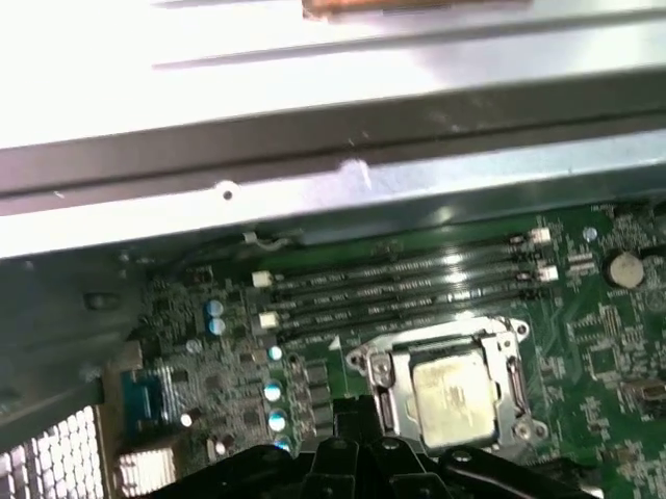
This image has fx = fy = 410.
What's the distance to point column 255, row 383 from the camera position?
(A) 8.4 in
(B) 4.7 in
(A)
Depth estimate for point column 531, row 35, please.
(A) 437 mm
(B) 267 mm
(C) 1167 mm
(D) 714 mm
(B)
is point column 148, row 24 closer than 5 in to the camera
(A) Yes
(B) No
(B)
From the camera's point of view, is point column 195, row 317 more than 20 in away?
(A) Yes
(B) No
(B)
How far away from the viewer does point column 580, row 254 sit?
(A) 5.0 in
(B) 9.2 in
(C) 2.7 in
(B)
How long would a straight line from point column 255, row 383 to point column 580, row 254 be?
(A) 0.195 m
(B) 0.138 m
(A)
